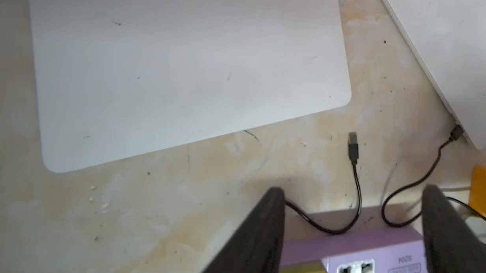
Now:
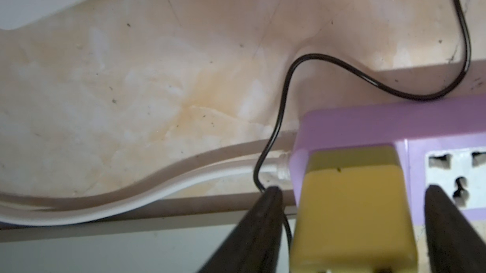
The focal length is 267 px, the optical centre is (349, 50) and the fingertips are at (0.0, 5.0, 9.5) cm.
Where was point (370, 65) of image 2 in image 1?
[306, 209]
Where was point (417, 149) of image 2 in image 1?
[333, 264]
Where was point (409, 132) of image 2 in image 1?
[329, 253]
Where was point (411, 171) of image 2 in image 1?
out of view
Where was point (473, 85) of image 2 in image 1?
[361, 223]
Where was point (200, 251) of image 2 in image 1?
out of view
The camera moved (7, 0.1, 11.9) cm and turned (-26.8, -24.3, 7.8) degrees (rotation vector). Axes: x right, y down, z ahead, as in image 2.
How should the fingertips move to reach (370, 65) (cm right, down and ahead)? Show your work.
Match in image 1: (306, 209)
Lens distortion: small
Corrected for the turn = (306, 209) rotated by (26.8, 24.3, -7.8) degrees = (433, 66)
Shift in x = 433 − 370 = 63 px
Pixels from centre = 433 − 349 = 84 px
Depth = (focal length × move right − pixels from centre × move ahead) ÷ shift = (267 × 7 − 84 × 11.9) ÷ 63 = (1869 − 999.6) ÷ 63 = 869.4 ÷ 63 = 13.8 cm
Right of the camera = (x − centre x) × depth ÷ focal length = (370 − 349) × 13.8 ÷ 267 = 1.1 cm
Down from the camera = (y − centre y) × depth ÷ focal length = (65 − 50) × 13.8 ÷ 267 = 0.8 cm
Offset = (right, down, depth) − fingertips = (1.1, 0.8, 13.8) − (0.0, 5.0, 9.5) = (1.1, -4.2, 4.3) cm
Is that point where the fingertips would close? no
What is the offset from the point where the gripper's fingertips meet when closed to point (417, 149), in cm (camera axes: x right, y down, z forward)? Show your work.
Match in image 1: (333, 264)
Lens distortion: small
Corrected for the turn = (333, 264) rotated by (26.8, 24.3, -7.8) degrees = (461, 107)
Shift in x = 461 − 417 = 44 px
Pixels from centre = 461 − 349 = 112 px
Depth = (focal length × move right − pixels from centre × move ahead) ÷ shift = (267 × 7 − 112 × 11.9) ÷ 44 = (1869 − 1332.8) ÷ 44 = 536.2 ÷ 44 = 12.2 cm
Right of the camera ≈ 3.1 cm
Down from the camera ≈ 4.3 cm
Offset = (right, down, depth) − fingertips = (3.1, 4.3, 12.2) − (0.0, 5.0, 9.5) = (3.1, -0.7, 2.7) cm
Is that point where the fingertips would close? no
